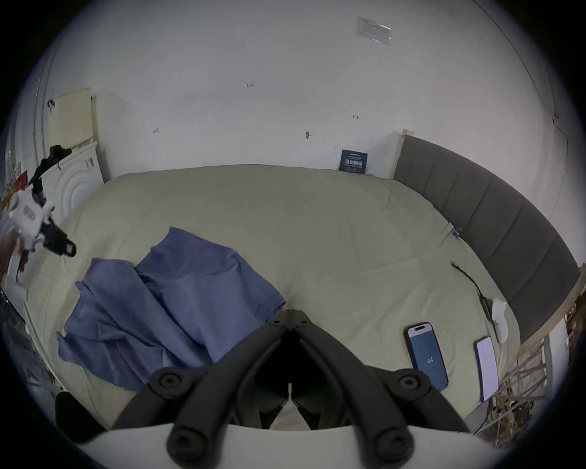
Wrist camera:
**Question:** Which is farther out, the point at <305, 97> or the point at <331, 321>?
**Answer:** point at <305, 97>

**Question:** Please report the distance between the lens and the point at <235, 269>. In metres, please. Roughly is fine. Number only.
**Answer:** 0.31

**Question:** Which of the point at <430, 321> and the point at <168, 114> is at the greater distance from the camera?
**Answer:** point at <168, 114>

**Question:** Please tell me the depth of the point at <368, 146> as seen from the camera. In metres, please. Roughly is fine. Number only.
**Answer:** 0.93

